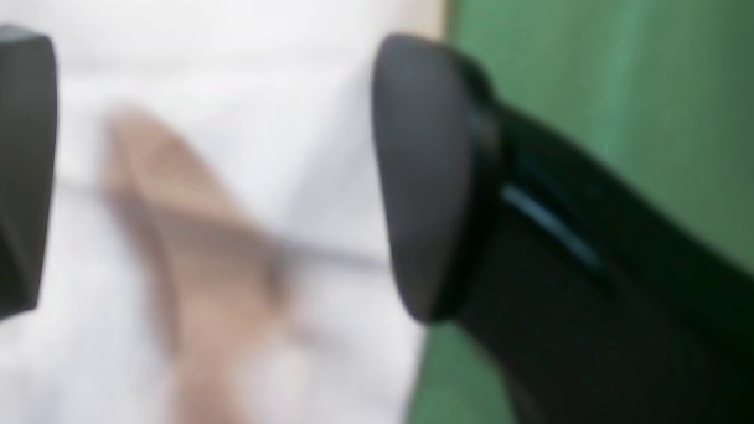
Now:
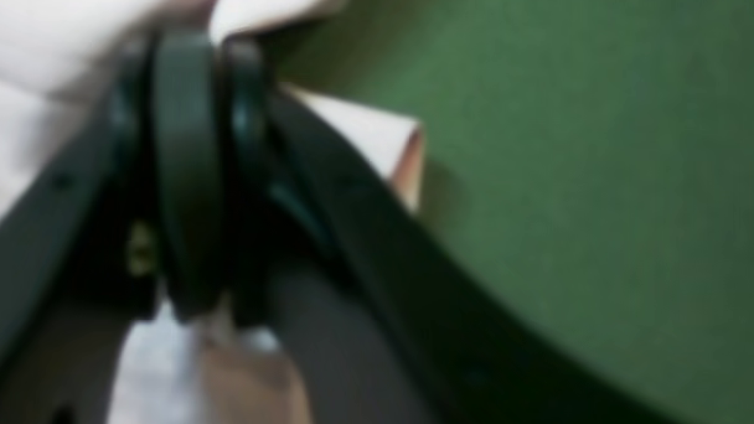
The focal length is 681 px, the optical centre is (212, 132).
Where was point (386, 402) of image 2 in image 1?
on the gripper
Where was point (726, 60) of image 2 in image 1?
out of view
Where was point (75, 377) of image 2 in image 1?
on the gripper
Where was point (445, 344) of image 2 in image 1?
on the gripper
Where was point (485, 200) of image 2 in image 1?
out of view
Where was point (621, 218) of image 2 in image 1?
out of view
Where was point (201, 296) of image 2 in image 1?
on the gripper
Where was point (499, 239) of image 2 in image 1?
out of view
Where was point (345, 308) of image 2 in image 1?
on the gripper
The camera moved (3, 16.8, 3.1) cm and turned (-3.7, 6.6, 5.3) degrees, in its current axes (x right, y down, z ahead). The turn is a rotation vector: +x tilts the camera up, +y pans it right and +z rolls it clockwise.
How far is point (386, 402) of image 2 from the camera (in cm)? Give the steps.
In image 1: it moves with the camera, so can't triangulate
Depth ≈ 6.4 cm
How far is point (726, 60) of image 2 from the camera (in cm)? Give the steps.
In image 1: out of view, so can't triangulate
Depth ≈ 11.3 cm
